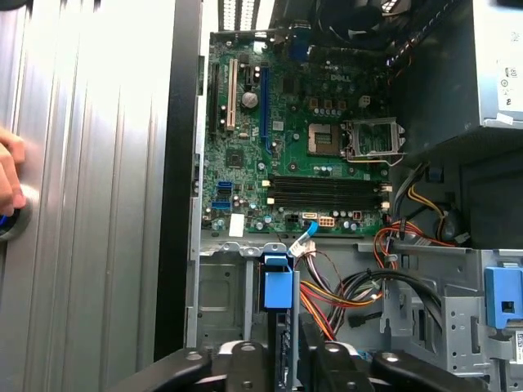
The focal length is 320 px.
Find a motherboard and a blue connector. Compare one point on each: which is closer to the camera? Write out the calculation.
Motherboard: pixel (302, 138), depth ≈ 40.1 cm
Blue connector: pixel (503, 282), depth ≈ 24.8 cm
Compare the depths: 24.8 < 40.1
Answer: blue connector
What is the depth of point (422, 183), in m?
0.423
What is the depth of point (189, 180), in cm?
22.3
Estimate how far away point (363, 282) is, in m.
0.356
